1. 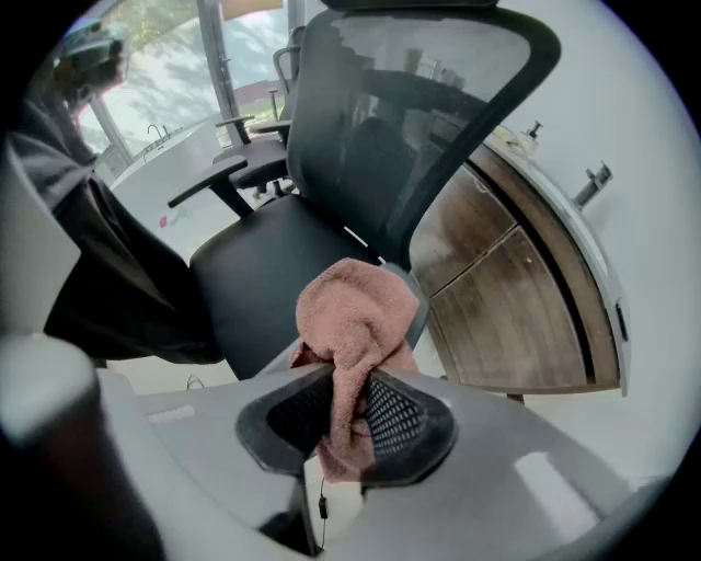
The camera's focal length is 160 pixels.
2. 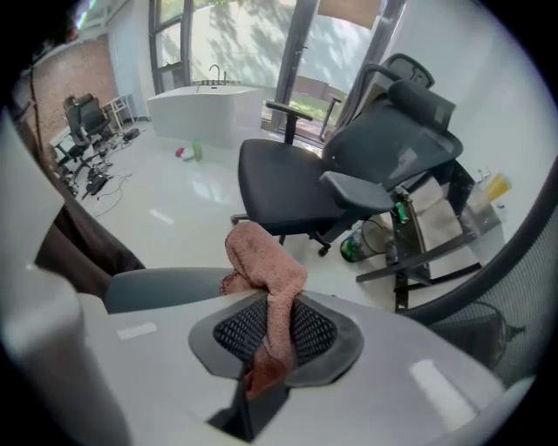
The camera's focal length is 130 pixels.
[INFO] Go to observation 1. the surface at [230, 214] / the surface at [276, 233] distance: 106.3 cm.
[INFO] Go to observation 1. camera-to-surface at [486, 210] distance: 32.4 cm.
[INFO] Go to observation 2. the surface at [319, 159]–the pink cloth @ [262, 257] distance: 72.9 cm.
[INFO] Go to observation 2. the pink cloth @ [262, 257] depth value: 11.0 cm.
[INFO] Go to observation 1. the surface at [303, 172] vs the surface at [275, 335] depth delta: 8.4 cm.
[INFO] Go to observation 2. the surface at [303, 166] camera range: 57.6 cm.
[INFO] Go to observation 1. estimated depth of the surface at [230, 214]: 110.8 cm.
